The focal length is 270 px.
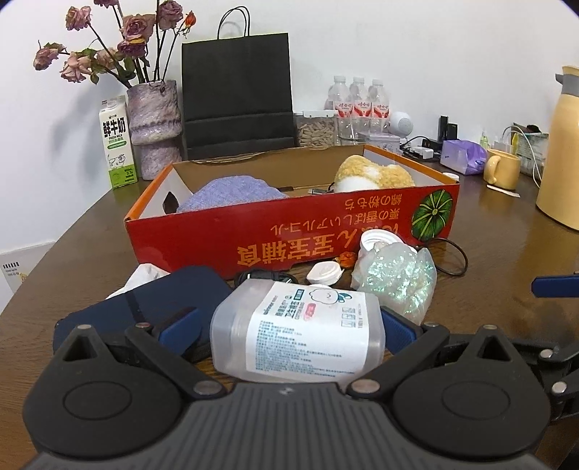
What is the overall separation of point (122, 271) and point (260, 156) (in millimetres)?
269

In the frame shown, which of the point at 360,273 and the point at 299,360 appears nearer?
the point at 299,360

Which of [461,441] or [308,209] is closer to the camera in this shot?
[461,441]

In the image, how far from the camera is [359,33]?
23.94 inches

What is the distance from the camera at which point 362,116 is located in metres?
0.687

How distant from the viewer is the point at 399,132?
0.723 metres

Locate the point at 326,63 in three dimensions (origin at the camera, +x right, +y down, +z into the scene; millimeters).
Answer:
(112, -511, 645)

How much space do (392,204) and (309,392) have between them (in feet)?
0.699

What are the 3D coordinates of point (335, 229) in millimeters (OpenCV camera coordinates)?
(42, -11, 234)

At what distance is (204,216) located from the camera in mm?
200

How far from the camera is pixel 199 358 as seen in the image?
0.507ft

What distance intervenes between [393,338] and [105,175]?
0.841 m

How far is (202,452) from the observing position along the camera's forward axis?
3.7cm

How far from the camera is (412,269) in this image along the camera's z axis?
163 millimetres

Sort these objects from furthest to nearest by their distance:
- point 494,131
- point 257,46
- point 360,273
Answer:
point 494,131 > point 257,46 > point 360,273

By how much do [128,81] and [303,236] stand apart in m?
0.597

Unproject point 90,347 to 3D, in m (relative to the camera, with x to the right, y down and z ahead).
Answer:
(-0.070, 0.038, 0.072)

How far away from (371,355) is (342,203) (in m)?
0.142

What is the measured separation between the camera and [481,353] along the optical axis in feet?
0.234

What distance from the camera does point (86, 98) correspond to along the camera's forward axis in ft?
1.756

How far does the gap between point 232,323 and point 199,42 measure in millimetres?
646

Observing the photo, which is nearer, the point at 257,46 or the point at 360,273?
the point at 360,273

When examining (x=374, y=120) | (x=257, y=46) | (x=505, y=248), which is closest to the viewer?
(x=505, y=248)
